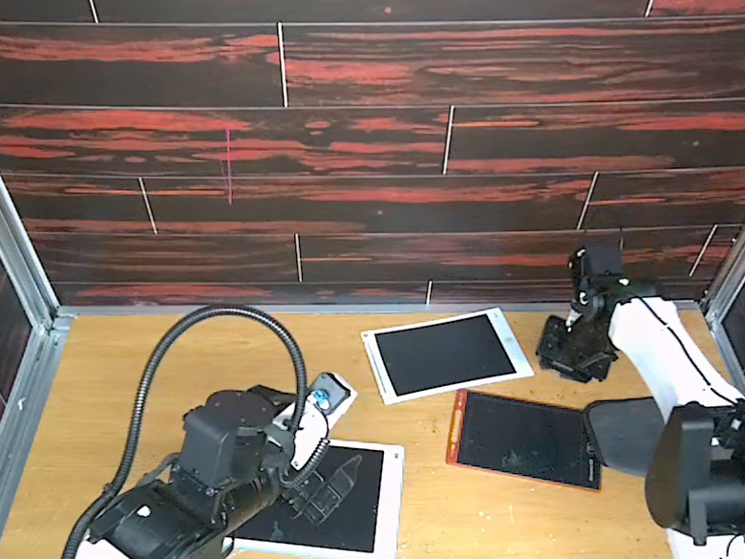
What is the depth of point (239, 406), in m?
0.574
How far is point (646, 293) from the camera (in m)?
0.786
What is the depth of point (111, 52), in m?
0.895
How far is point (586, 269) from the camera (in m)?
0.891
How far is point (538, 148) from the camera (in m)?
0.984
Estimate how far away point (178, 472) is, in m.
0.567
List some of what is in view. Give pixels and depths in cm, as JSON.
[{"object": "red drawing tablet", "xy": [495, 435], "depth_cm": 107.3}]
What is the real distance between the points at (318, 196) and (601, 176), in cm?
42.2
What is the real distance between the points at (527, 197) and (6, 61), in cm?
74.4
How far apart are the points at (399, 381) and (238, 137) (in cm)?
43.9
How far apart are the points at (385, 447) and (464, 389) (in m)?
0.170
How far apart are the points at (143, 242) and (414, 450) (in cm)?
55.1
